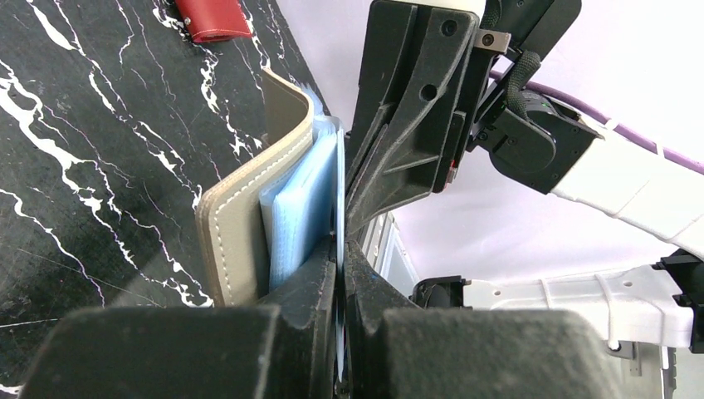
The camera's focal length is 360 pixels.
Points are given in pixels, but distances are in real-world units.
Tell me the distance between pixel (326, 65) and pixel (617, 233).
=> approximately 22.2in
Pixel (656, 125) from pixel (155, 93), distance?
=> approximately 24.7in
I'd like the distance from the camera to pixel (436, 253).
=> approximately 29.1in
